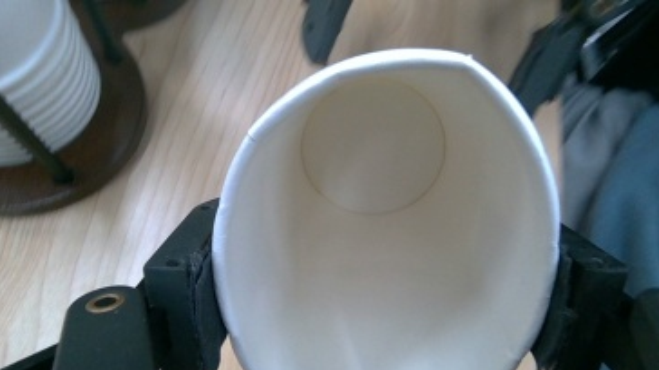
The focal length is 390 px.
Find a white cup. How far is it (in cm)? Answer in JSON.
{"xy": [384, 233], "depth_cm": 12.3}
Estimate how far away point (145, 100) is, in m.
0.19
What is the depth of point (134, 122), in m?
0.18
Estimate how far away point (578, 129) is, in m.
0.26
